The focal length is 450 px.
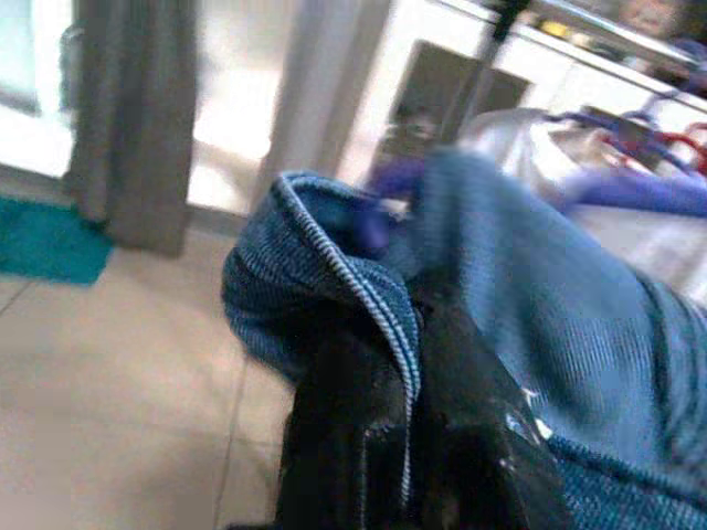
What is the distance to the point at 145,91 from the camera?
0.961 meters

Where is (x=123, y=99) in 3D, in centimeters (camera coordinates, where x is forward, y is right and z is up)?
(97.5, -51.1, 36.2)

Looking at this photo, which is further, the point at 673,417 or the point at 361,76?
the point at 361,76

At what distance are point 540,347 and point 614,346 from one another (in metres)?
0.017

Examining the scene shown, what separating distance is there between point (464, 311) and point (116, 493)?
36.71 inches

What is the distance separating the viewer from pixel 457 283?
0.337 ft

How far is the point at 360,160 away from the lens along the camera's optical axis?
89.0cm

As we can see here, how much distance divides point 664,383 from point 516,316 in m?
0.037

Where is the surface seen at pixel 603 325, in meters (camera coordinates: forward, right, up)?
(0.105, 0.057, -0.014)

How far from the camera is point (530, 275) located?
10.8cm

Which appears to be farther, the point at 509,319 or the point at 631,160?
the point at 631,160

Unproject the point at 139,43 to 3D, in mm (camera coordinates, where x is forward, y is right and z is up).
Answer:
(921, -449, 458)

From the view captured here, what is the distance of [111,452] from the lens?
83.0 centimetres

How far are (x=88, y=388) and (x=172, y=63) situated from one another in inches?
27.21

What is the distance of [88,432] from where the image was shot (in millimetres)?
840

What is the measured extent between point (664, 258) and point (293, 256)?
1.620 feet

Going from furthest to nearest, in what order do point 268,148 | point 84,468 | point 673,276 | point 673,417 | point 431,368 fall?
point 268,148
point 84,468
point 673,276
point 673,417
point 431,368

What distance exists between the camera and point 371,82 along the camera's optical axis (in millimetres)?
810

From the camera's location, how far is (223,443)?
907 mm

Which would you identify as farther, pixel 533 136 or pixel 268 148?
pixel 268 148

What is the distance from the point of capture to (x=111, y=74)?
93.9 centimetres

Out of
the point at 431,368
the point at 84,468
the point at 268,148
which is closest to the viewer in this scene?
the point at 431,368

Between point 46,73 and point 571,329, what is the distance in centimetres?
143.2
